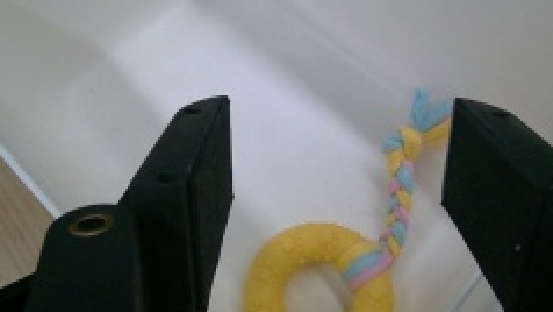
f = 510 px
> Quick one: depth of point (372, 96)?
29.3 centimetres
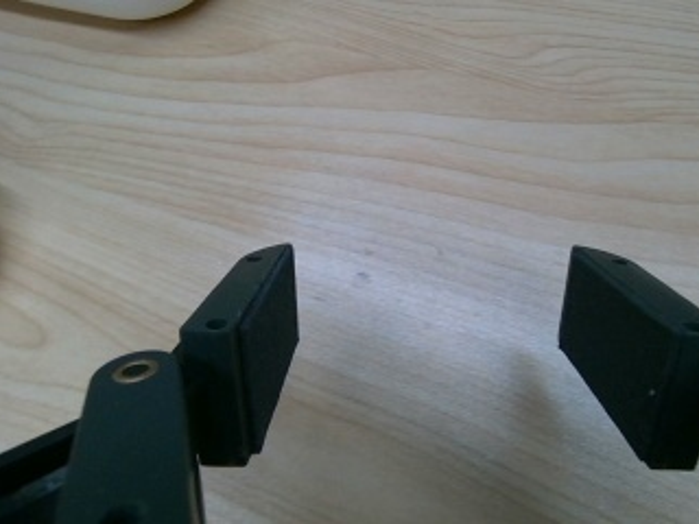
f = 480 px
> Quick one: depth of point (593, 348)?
8.2 centimetres
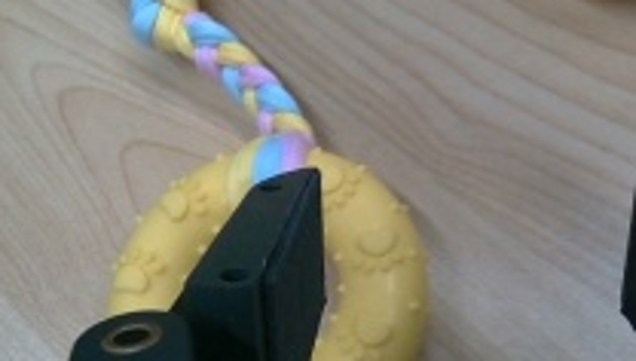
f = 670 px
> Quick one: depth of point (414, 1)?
19.1 centimetres
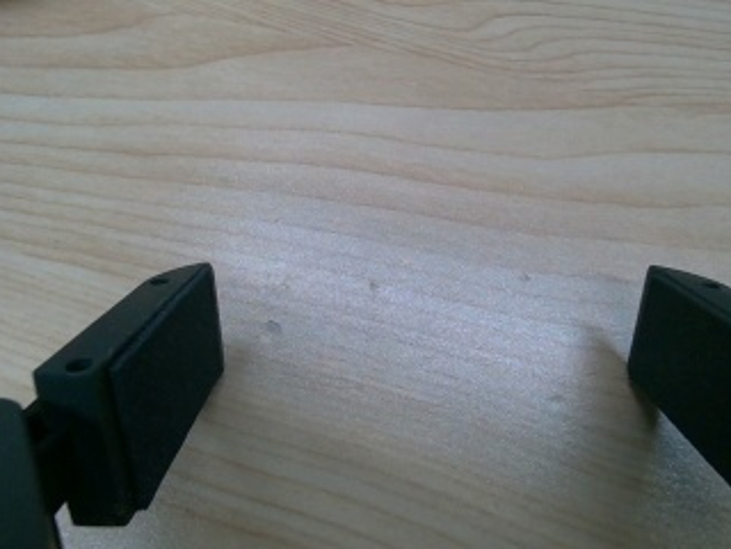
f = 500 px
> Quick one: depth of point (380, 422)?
9.7 centimetres
